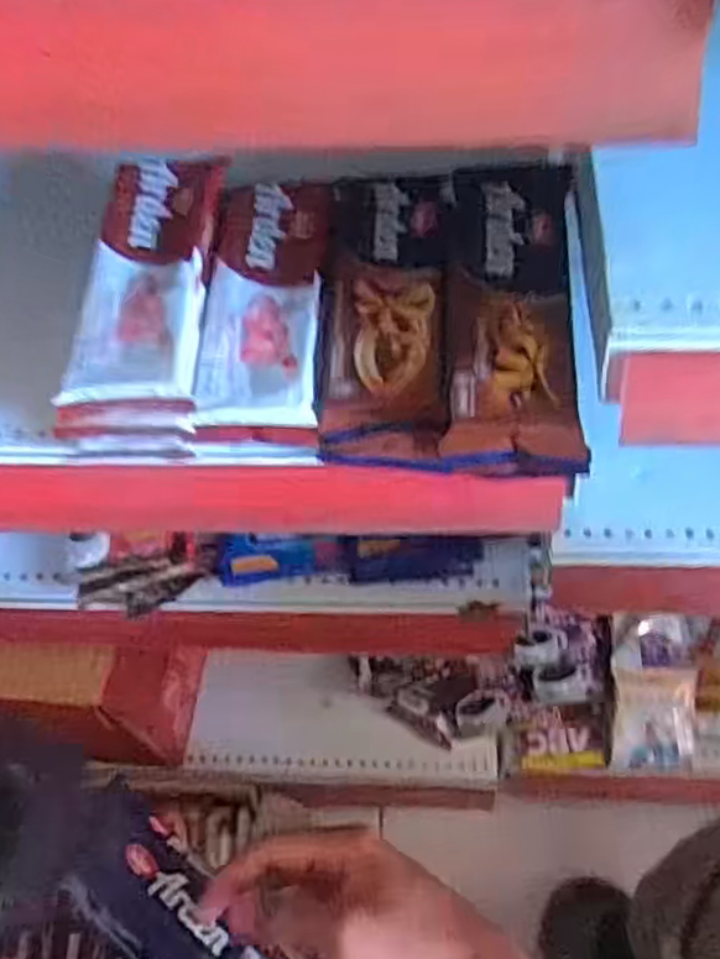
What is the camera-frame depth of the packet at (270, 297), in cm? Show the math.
Edge pixels: (268, 183), (253, 441)
Actual span parallel to the image plane: about 13.5 cm
Span in pixels = sqrt((268 - 253)^2 + (441 - 183)^2) = 258 px
Focal length: about 840 px
Distance = focal length * actual span / span in pixels = 840 * 13.5 / 258 = 44.0 cm
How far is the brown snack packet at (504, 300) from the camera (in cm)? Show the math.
Edge pixels: (515, 166), (515, 472)
Actual span parallel to the image plane: about 15.1 cm
Span in pixels = 472 - 166 = 306 px
Distance = focal length * actual span / span in pixels = 840 * 15.1 / 306 = 41.5 cm
